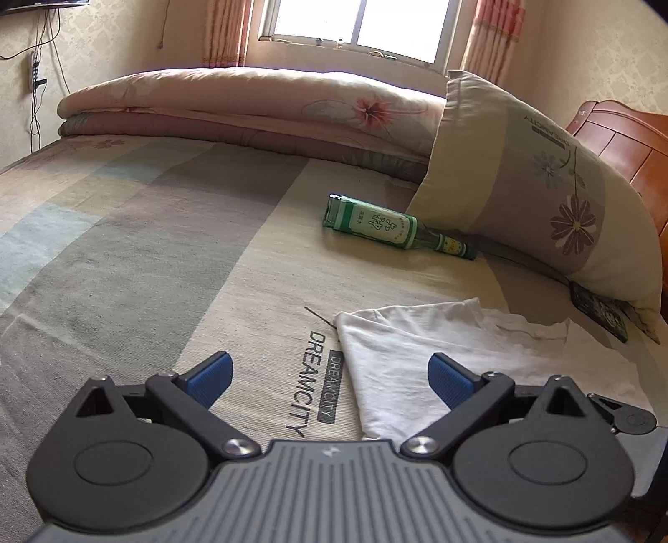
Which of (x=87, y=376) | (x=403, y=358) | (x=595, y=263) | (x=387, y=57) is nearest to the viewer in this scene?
(x=87, y=376)

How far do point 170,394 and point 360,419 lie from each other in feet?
0.576

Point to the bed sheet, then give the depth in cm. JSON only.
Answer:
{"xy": [125, 259], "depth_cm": 30.2}

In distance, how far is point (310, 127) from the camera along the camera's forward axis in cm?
62.3

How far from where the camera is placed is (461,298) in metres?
0.367

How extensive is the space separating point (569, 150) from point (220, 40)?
7.718 feet

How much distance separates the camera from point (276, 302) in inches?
11.84

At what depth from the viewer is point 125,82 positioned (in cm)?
59.1

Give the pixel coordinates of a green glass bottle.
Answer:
(384, 225)

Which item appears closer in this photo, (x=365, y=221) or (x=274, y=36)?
(x=365, y=221)

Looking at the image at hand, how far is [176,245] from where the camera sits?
340 millimetres

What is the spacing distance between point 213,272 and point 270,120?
1.565 feet

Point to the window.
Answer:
(355,25)

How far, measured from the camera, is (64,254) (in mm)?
284

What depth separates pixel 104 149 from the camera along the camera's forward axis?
0.580 meters

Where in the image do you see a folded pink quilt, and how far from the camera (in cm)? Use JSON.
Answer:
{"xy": [250, 109], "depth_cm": 61.2}

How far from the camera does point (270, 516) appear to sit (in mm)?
40

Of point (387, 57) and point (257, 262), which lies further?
point (387, 57)

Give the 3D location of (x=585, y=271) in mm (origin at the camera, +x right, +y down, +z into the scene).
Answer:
(466, -19, 427)

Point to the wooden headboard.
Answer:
(626,138)

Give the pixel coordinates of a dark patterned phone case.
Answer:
(601, 311)

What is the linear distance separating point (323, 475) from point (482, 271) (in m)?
0.443

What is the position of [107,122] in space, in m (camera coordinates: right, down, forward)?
(-0.663, -0.473, 0.654)
